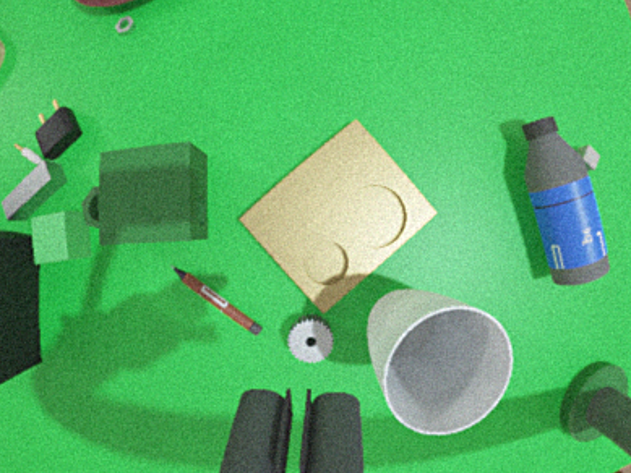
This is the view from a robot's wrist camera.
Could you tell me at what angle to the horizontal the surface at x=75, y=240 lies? 90°
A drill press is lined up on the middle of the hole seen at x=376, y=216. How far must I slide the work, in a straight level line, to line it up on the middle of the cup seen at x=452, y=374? 8.7 centimeters
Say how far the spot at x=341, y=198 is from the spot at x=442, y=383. 14.8 centimeters
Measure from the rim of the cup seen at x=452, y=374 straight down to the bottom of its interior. 10.5 centimeters
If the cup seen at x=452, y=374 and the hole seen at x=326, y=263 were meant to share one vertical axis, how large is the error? 7.8 centimeters
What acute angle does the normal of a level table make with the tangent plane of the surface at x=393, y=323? 1°
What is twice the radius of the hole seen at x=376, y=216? 4.6 centimeters
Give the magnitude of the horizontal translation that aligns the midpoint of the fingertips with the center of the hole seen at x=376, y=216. 7.8 centimeters
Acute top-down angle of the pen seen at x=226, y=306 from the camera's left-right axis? 36°
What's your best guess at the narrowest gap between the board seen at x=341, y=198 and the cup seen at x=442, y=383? 2.0 centimeters
